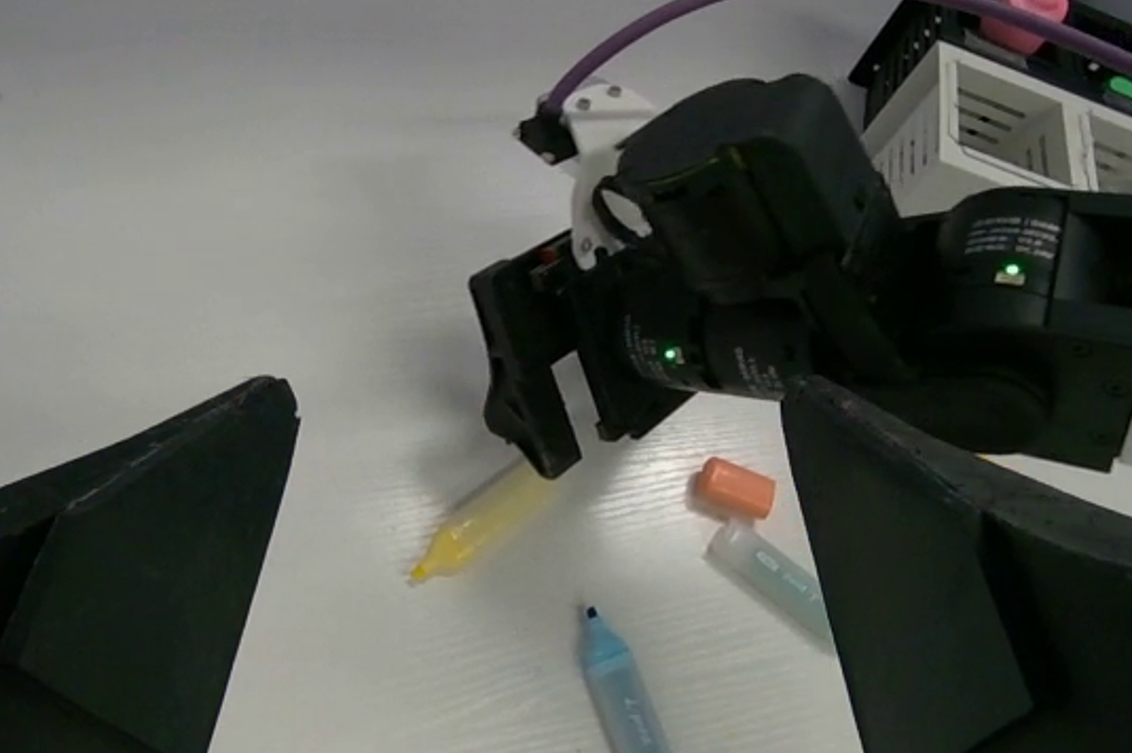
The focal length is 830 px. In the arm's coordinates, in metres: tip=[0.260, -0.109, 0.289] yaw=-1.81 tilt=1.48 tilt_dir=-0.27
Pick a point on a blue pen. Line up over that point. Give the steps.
Blue pen: pixel (621, 701)
Going straight down, the gripper lands at: (409, 666)
Gap right in the picture ≈ 0.097 m
Gap up in the picture ≈ -0.014 m
Picture right, in the arm's axes = (cos(yaw), sin(yaw)) = (cos(-1.81), sin(-1.81)) = (-0.237, -0.972)
Picture up, in the arm's axes = (-sin(yaw), cos(yaw)) = (0.972, -0.237)
Move = gap right × picture right + gap up × picture up = 0.097 × (-0.237, -0.972) + (-0.014) × (0.972, -0.237) = (-0.037, -0.091) m
Goal = tip + move = (0.260, -0.109) + (-0.037, -0.091) = (0.223, -0.200) m
Distance to move = √((-0.037)² + (-0.091)²) = 0.098 m
Lined up before moving (within 0.02 m)? 0.098 ≥ 0.02, so no
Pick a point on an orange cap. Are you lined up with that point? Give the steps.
Orange cap: pixel (724, 485)
Going straight down, the gripper lands at: (409, 666)
Gap right in the picture ≈ 0.158 m
Gap up in the picture ≈ 0.093 m
Picture right, in the arm's axes = (cos(yaw), sin(yaw)) = (cos(-1.81), sin(-1.81)) = (-0.237, -0.972)
Picture up, in the arm's axes = (-sin(yaw), cos(yaw)) = (0.972, -0.237)
Move = gap right × picture right + gap up × picture up = 0.158 × (-0.237, -0.972) + 0.093 × (0.972, -0.237) = (0.053, -0.176) m
Goal = tip + move = (0.260, -0.109) + (0.053, -0.176) = (0.313, -0.285) m
Distance to move = √(0.053² + (-0.176)²) = 0.184 m
Lined up (within 0.02 m)? 0.184 ≥ 0.02, so no
